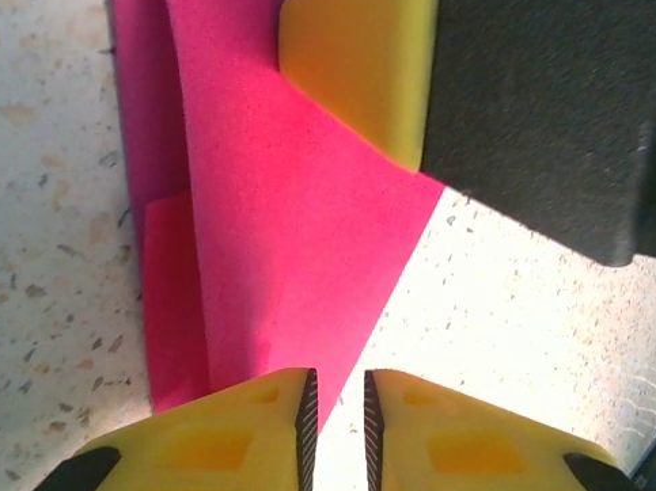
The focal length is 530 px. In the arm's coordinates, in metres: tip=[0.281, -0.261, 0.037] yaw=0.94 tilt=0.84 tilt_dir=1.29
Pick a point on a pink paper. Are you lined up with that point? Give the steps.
Pink paper: pixel (311, 223)
Spot straight below the gripper: (252, 343)
Offset right in the picture: about 0.016 m
Offset up in the picture: about 0.023 m
Picture right, in the arm's axes = (cos(yaw), sin(yaw)) = (cos(0.94), sin(0.94)) = (0.590, 0.808)
Picture up, in the arm's axes = (-sin(yaw), cos(yaw)) = (-0.808, 0.590)
Move = offset right * picture right + offset up * picture up = 0.016 * (0.590, 0.808) + 0.023 * (-0.808, 0.590) = (-0.009, 0.026) m
Goal = tip + move = (0.281, -0.261) + (-0.009, 0.026) = (0.272, -0.235) m
Distance to move = sqrt((-0.009)^2 + 0.026^2) = 0.028 m
Lined up (within 0.02 m)? 0.028 >= 0.02, so no
